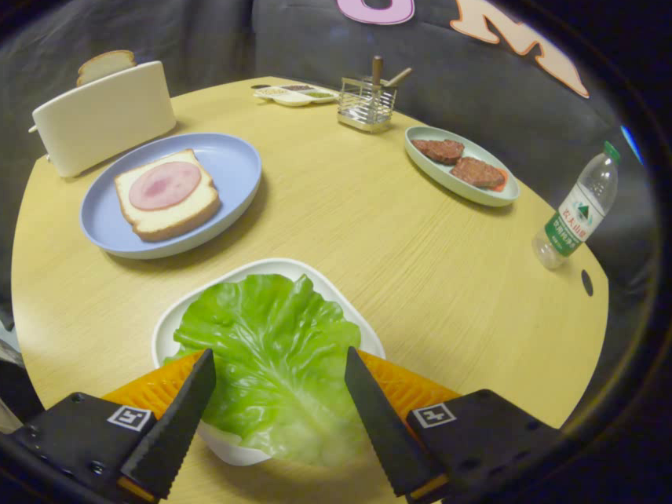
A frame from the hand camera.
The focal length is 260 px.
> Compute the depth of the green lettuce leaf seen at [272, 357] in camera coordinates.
13.8 cm
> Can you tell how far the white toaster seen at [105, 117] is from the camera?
20.2 cm
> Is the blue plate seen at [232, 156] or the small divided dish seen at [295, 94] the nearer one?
the blue plate
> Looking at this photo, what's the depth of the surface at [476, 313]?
21.9 cm
